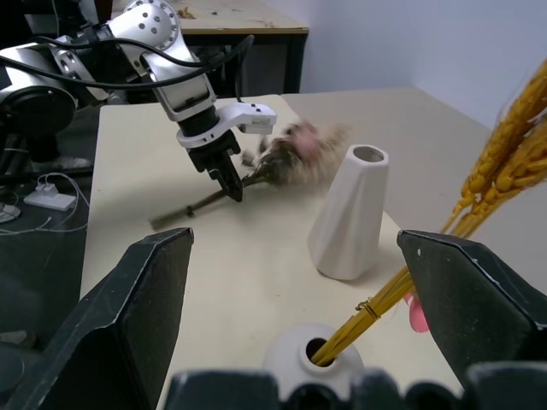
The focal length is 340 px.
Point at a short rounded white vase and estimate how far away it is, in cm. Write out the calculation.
Location: (344, 235)
Edge pixels: (338, 278), (356, 145)
Span in the image = √((356 − 338)² + (278 − 145)²) = 134 px
Physical span ≈ 14.0 cm
Depth = focal length × physical span ÷ span in the image = 340 × 14.0 ÷ 134 = 35.5 cm
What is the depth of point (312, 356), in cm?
21.3
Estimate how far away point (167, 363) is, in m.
0.076
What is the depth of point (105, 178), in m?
0.478
